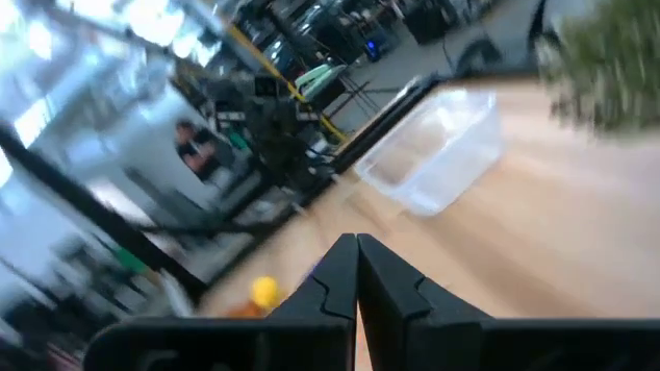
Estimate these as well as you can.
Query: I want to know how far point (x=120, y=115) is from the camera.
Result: 3082 mm.
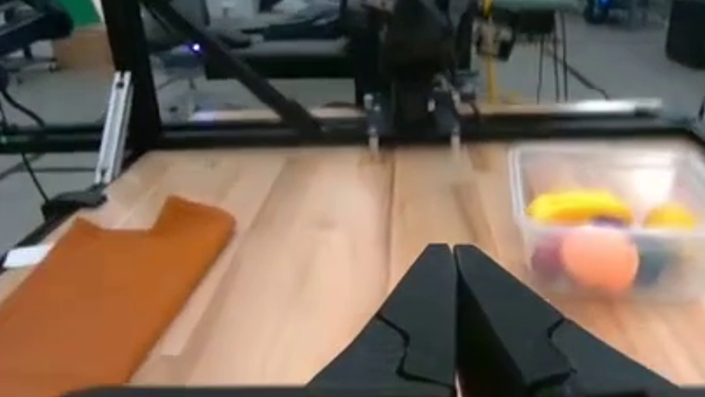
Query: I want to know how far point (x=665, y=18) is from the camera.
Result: 4487 mm.
